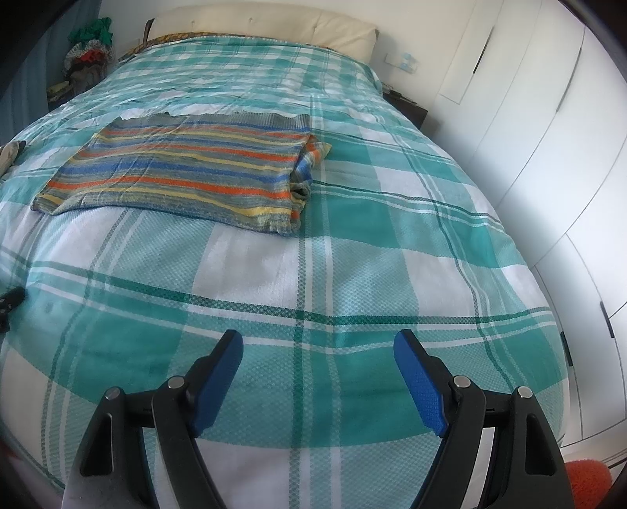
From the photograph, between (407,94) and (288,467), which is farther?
(407,94)

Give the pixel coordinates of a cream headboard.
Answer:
[274,23]

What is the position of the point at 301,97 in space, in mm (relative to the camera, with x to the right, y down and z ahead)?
(-46, -481, 551)

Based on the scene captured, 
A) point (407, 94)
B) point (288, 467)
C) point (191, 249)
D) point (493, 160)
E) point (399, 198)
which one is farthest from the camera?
point (407, 94)

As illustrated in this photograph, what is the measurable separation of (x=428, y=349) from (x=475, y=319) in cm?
7.2

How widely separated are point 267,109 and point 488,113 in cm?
135.9

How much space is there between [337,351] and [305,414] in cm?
4.6

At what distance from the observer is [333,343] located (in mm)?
150

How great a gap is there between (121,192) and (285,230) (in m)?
0.181

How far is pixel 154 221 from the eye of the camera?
0.172m

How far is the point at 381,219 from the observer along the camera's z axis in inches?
9.70

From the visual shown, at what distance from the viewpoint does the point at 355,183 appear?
0.927ft

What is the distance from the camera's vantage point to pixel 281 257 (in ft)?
0.611

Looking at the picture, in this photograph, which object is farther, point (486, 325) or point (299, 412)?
point (486, 325)

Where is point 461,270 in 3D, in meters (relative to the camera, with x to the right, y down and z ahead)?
(0.155, 0.002, 0.227)

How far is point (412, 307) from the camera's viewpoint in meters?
0.183

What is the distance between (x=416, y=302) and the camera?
18.7 cm

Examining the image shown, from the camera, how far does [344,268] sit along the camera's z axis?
0.194 m
